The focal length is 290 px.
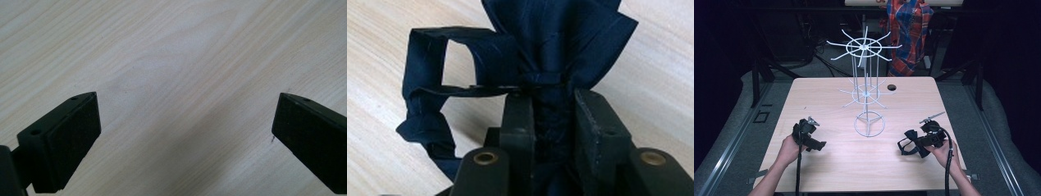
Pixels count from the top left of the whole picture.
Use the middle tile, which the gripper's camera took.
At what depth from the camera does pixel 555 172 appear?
102mm

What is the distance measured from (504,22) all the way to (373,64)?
11.5cm

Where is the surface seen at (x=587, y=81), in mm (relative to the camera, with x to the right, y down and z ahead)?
(26, -6, 110)

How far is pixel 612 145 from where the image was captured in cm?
7.3

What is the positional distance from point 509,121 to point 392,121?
0.398ft

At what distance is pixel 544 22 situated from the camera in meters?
0.105

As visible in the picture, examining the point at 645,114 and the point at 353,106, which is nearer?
the point at 645,114

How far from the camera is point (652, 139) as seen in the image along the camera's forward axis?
0.150 metres

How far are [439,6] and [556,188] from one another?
137mm

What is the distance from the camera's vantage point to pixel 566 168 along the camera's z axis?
0.104 meters

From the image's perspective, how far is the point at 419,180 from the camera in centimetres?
17.1

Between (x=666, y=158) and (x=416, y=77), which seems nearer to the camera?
(x=666, y=158)

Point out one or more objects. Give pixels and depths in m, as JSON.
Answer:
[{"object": "looped neck strap", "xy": [496, 57], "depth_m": 0.105}]

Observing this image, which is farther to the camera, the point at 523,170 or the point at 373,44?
the point at 373,44

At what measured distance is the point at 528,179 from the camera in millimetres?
77

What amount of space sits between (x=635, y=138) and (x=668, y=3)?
76 millimetres

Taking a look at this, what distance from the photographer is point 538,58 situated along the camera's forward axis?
4.38 inches

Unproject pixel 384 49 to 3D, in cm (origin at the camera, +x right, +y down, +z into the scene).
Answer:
(-8.6, -3.1, 18.7)
